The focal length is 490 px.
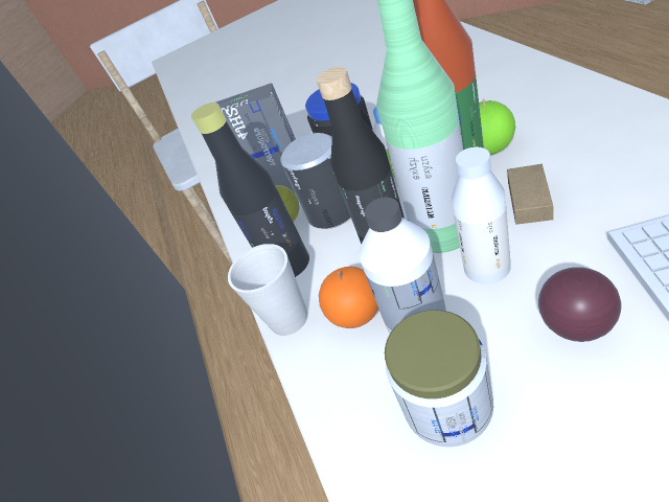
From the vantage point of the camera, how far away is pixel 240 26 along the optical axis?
139.7cm

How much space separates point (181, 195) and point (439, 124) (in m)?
2.19

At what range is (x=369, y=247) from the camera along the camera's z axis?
1.426 feet

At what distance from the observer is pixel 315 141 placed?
62.1cm

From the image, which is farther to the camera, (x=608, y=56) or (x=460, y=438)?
(x=608, y=56)

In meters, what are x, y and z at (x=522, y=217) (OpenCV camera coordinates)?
(0.215, -0.039, 0.561)

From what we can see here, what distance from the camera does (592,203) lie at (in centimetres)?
55.9

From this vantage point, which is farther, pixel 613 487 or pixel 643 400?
pixel 643 400

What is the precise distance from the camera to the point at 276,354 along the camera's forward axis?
547mm

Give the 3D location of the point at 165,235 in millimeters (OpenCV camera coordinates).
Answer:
(-780, -70, 2258)

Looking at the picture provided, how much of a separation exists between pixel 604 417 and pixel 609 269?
161 millimetres

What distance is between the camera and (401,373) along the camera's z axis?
0.37 meters

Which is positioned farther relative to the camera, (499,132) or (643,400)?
(499,132)

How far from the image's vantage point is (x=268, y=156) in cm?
69.3

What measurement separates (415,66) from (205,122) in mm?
208

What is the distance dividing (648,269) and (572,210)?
0.387ft

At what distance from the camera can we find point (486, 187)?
44.6cm
